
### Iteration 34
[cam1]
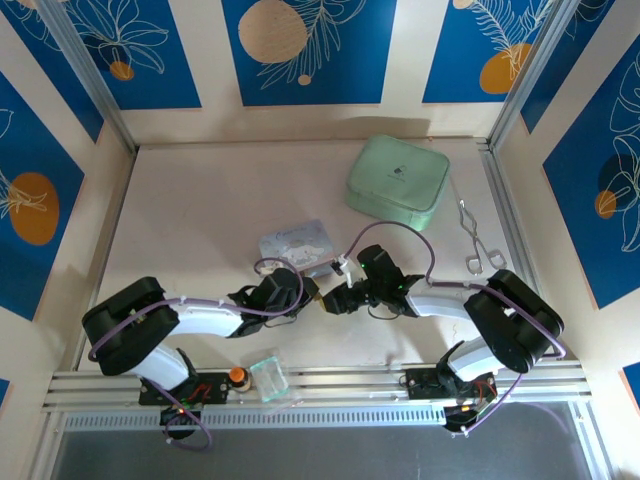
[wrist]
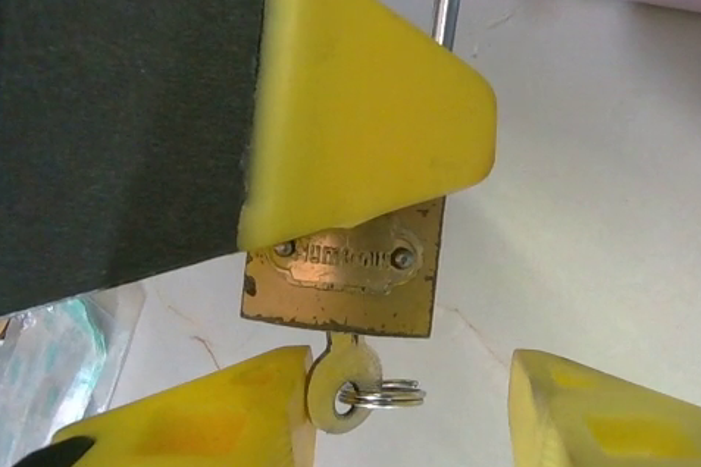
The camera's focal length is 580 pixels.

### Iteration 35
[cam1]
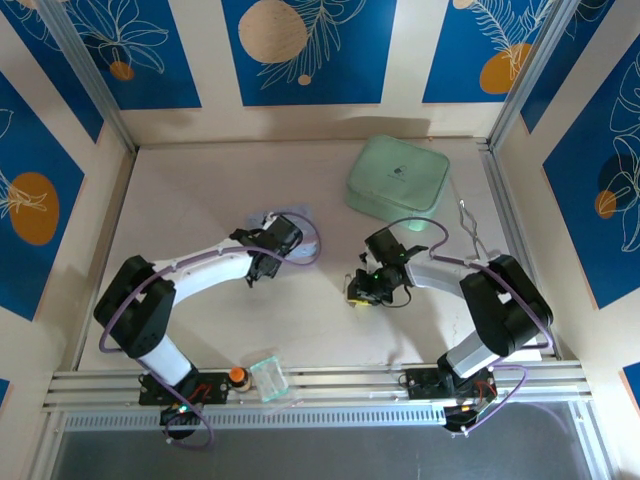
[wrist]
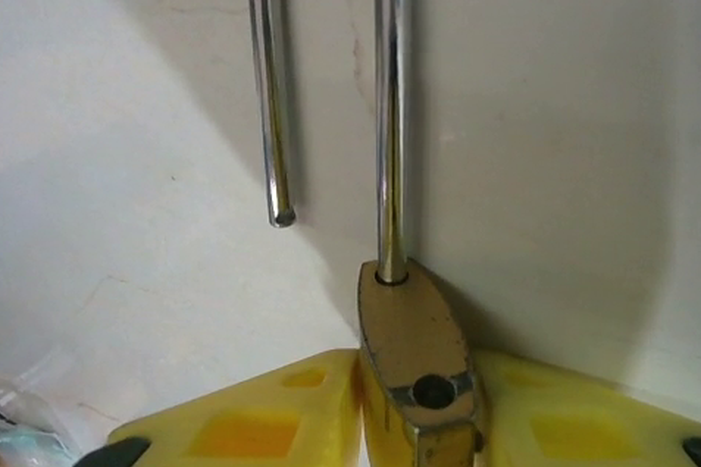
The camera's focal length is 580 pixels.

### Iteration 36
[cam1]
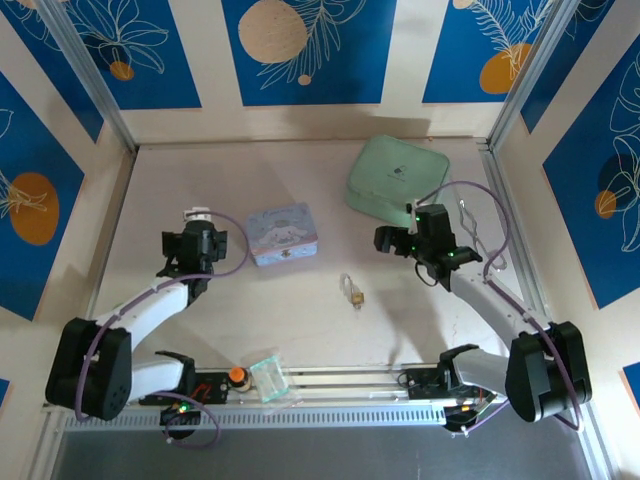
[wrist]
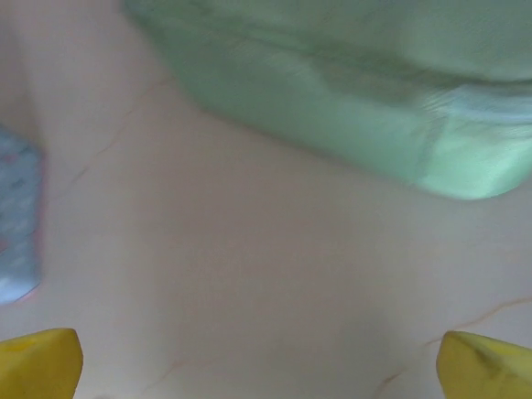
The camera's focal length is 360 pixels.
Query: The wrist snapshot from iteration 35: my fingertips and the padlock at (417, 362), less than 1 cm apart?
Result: No
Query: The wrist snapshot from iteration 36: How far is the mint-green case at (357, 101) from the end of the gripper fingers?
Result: The straight-line distance between the gripper tips and the mint-green case at (357, 101) is 11.7 cm.
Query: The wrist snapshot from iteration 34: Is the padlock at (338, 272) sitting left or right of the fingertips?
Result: To reach the padlock at (338, 272), the hand has to go left.
